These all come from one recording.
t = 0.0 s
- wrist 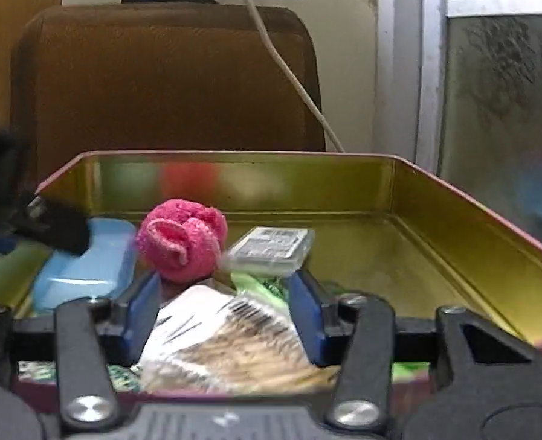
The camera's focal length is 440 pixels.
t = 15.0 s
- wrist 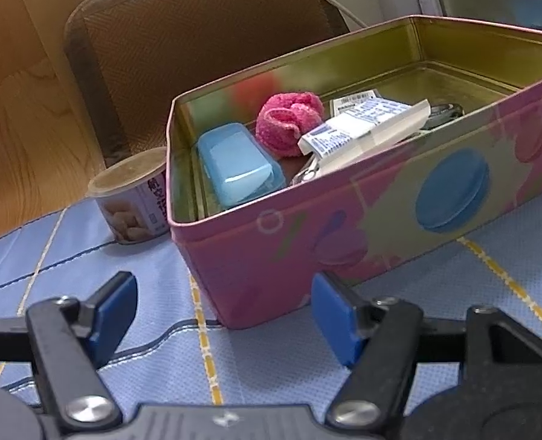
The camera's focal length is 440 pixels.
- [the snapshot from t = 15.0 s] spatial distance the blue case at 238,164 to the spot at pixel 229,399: 185 mm
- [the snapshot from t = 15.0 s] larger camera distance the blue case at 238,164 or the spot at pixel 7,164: The spot at pixel 7,164
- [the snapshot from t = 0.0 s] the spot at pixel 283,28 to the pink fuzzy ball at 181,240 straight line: 324 mm
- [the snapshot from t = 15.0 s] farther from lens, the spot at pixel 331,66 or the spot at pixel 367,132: The spot at pixel 331,66
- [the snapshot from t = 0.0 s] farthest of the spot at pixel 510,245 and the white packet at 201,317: The spot at pixel 510,245
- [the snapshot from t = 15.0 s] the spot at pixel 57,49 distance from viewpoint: 524 mm
